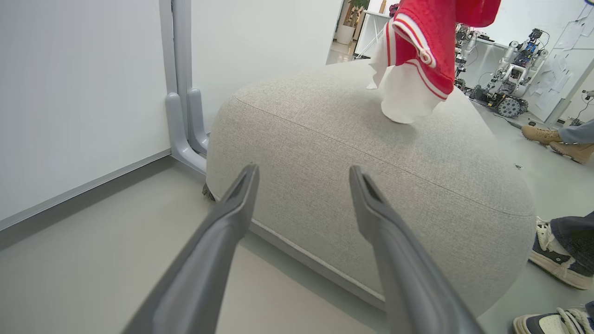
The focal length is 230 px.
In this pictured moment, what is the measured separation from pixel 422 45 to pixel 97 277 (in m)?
0.637

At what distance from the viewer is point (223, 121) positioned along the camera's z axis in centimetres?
40.8

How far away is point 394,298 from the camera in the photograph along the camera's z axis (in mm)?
62

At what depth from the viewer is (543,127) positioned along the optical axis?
95.10 inches

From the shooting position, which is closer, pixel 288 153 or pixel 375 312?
pixel 288 153

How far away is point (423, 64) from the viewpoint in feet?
0.903

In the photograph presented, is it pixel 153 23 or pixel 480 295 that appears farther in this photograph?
pixel 153 23

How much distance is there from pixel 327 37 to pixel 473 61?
3.120 meters

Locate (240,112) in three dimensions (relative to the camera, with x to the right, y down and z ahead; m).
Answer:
(-0.100, -0.081, 0.392)

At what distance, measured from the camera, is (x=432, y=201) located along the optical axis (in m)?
0.291

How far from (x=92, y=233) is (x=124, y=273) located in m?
0.132

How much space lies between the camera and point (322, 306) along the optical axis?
44.7cm

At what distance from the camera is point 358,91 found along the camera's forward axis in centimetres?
45.2

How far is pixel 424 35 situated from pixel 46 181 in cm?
66.9

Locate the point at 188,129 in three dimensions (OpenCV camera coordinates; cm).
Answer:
(-32.3, -8.8, 66.3)

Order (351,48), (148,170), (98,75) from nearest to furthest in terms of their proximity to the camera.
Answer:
(98,75)
(148,170)
(351,48)

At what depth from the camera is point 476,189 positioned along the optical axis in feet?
0.950

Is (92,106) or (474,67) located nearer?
(92,106)

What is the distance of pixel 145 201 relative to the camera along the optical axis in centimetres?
56.0

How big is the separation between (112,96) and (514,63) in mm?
3801

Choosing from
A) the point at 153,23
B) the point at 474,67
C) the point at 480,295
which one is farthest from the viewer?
the point at 474,67

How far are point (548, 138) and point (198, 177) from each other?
9.351ft

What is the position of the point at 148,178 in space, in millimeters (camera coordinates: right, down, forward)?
(-419, 53, 624)
